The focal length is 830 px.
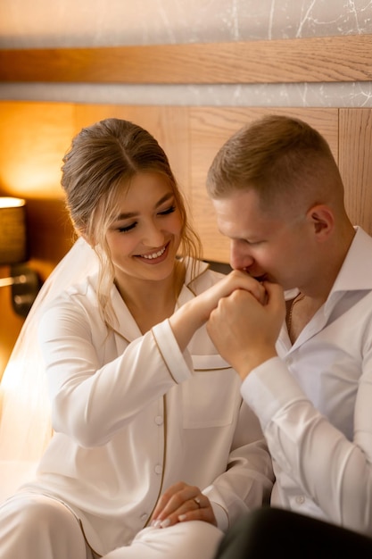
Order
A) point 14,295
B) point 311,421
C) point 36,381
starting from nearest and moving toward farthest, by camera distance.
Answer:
1. point 311,421
2. point 36,381
3. point 14,295

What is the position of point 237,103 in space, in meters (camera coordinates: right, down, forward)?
(0.14, -0.48, 2.28)

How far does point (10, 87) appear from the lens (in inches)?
127

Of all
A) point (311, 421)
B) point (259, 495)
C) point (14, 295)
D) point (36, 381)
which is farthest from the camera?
point (14, 295)

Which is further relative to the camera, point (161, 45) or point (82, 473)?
point (161, 45)

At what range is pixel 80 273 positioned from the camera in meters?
2.31

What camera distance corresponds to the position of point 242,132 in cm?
146

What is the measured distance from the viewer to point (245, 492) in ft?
5.54

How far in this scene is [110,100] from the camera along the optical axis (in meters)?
2.76

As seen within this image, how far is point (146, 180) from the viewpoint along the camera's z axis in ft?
5.84

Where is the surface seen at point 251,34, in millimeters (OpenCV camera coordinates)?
(176, -660, 2236)

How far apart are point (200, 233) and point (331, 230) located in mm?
973

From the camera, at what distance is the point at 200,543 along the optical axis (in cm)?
147

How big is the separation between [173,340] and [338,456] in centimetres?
40

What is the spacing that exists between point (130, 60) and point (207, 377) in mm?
1187

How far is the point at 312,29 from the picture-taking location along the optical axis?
2.04 meters

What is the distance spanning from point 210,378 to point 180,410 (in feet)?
0.33

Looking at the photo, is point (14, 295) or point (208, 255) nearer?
point (208, 255)

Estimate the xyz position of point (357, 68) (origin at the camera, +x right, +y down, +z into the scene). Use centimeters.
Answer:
(39, -48, 189)

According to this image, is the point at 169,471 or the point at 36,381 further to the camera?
the point at 36,381

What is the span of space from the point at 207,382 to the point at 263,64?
0.84m

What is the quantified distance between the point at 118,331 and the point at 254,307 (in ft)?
1.62

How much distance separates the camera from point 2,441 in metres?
2.27
